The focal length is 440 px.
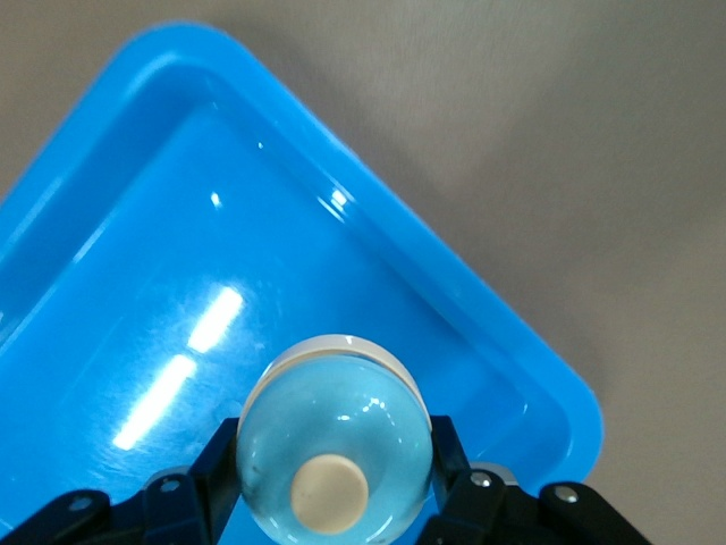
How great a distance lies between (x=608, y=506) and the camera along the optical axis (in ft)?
0.325

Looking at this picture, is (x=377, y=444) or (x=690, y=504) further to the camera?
(x=690, y=504)

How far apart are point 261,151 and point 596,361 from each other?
7.56 inches

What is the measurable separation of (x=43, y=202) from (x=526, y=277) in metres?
0.211

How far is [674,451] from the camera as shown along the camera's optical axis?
0.229m

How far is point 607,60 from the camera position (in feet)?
0.631

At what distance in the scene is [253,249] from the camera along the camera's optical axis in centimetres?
20.6

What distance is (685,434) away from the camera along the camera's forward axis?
227mm

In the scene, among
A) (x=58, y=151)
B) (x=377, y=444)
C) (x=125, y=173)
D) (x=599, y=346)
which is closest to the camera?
(x=377, y=444)

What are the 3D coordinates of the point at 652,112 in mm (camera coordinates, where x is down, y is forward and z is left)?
(-73, 196, -130)

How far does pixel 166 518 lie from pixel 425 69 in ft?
0.621

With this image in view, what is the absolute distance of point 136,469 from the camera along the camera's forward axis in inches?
8.96

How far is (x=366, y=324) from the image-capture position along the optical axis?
214 millimetres

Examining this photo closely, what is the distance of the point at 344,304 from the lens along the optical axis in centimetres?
21.2

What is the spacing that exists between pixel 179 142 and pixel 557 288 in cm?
18.8

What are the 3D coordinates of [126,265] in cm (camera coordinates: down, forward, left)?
(-0.4, 20.7, 11.3)

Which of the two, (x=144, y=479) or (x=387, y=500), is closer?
(x=387, y=500)

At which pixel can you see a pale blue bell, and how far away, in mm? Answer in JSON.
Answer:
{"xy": [335, 437], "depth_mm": 119}
